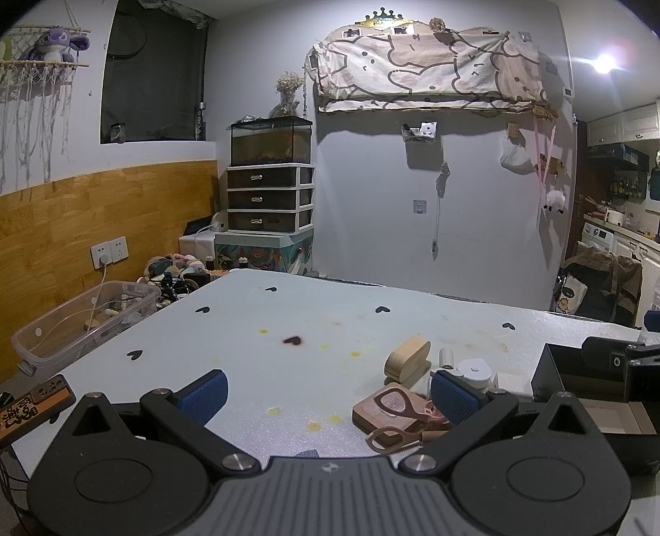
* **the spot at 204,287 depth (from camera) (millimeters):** 687
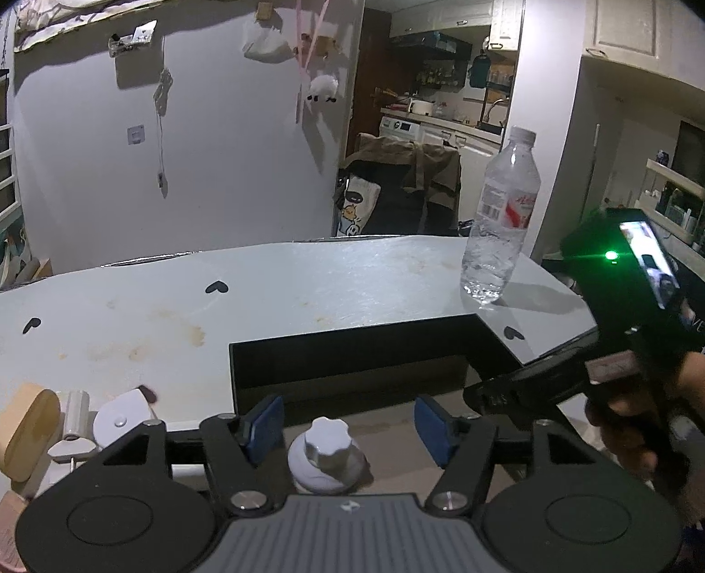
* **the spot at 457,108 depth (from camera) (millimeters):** 2547
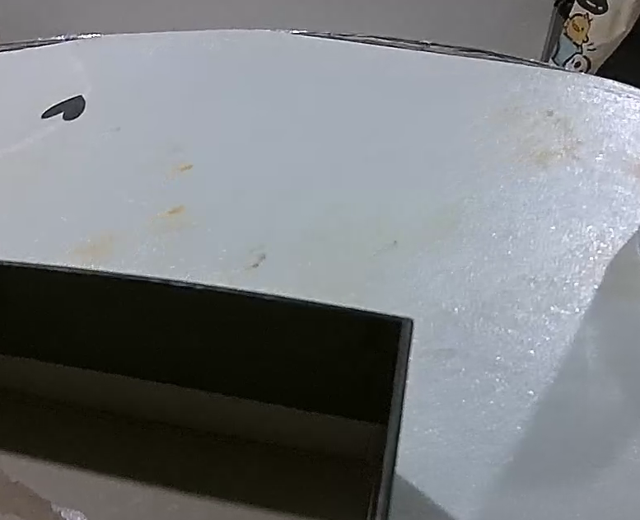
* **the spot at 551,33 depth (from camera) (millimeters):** 932
